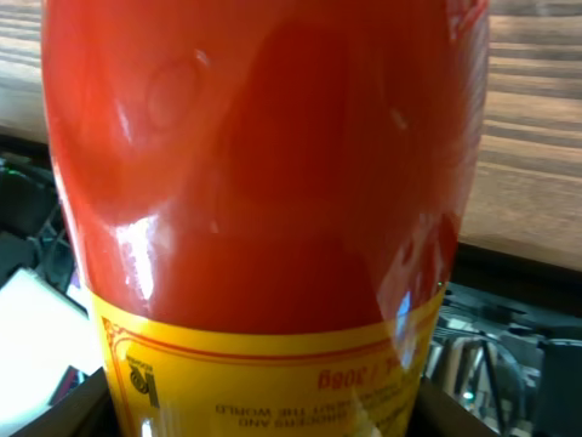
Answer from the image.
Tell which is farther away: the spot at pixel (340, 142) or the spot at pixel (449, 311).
the spot at pixel (449, 311)
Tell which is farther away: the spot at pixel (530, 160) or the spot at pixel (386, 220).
the spot at pixel (530, 160)
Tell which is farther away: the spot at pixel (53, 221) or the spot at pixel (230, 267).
the spot at pixel (53, 221)
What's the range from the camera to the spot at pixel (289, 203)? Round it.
6cm
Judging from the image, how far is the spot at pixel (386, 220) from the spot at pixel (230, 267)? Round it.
3cm
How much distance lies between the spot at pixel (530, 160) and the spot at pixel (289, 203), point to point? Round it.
15cm
